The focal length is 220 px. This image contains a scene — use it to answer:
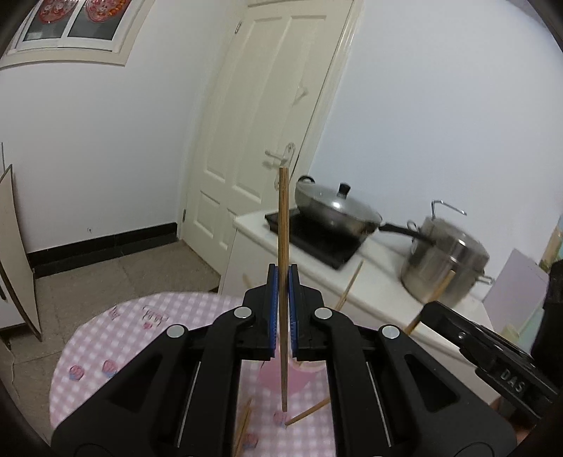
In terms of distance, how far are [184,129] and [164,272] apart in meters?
1.022

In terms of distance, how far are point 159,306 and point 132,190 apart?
1.270m

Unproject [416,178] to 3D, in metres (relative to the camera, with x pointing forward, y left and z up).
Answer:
(0.769, -0.548, 0.159)

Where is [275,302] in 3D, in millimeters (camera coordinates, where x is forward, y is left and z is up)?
(88, 3, -36)

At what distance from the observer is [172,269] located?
53.91 inches

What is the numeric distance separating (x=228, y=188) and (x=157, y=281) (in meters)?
0.772

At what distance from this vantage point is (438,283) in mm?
485

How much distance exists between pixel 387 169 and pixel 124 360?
101.7 cm

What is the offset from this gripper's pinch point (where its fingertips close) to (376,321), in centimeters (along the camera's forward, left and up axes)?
(32.4, -22.7, -22.0)

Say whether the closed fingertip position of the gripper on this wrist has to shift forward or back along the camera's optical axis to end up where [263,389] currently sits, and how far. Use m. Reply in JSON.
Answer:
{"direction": "forward", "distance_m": 0.138}

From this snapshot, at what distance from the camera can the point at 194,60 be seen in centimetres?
111.6

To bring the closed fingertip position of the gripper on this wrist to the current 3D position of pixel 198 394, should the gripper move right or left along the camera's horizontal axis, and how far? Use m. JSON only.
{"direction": "left", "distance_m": 0.022}

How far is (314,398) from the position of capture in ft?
0.888

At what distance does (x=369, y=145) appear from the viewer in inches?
33.68

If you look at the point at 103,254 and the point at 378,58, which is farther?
the point at 103,254

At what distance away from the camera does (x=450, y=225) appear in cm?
51.2

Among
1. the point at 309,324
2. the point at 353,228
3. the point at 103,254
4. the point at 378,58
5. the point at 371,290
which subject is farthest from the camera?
the point at 103,254

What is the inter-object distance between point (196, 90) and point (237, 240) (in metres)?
1.250

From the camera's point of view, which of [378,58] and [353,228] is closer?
[353,228]

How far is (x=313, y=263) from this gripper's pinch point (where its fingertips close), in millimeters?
451

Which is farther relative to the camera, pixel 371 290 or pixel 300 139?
pixel 300 139

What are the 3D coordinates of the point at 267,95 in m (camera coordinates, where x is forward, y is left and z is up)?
(1.081, 0.092, 0.684)

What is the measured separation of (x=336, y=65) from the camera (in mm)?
847

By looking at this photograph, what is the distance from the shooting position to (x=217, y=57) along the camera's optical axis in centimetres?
121.2

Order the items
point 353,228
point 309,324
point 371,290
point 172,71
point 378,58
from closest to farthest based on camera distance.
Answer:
point 309,324
point 371,290
point 353,228
point 378,58
point 172,71

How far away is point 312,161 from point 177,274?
1137mm

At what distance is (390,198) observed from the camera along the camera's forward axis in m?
0.843
